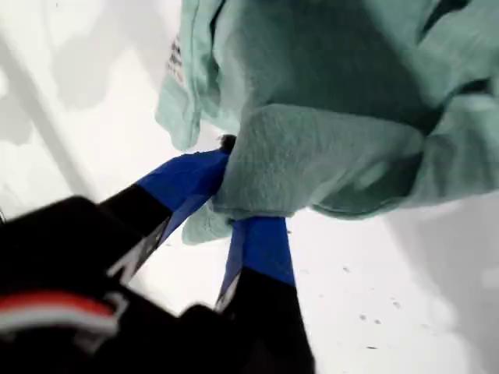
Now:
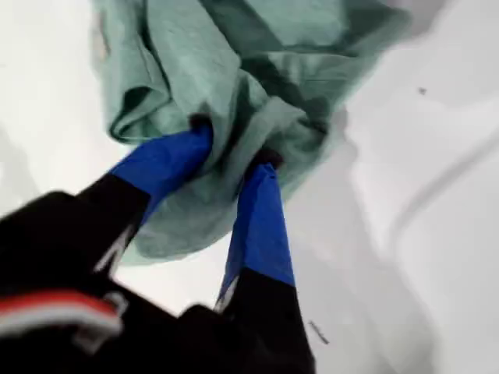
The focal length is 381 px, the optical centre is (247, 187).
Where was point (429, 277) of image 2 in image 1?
out of view
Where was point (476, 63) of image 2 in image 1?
out of view
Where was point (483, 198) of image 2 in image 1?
out of view
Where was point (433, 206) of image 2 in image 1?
out of view
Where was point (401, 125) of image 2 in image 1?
out of view
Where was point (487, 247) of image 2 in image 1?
out of view
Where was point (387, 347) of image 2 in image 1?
out of view
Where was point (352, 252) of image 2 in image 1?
out of view
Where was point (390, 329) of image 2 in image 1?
out of view
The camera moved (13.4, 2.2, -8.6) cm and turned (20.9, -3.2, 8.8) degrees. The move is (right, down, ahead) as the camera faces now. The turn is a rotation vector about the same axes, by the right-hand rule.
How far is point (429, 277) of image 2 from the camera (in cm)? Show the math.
Same point in image 1: out of view, so can't triangulate
Depth ~ 19.4 cm
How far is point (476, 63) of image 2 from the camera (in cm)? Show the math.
Same point in image 1: out of view, so can't triangulate
Depth ~ 15.9 cm
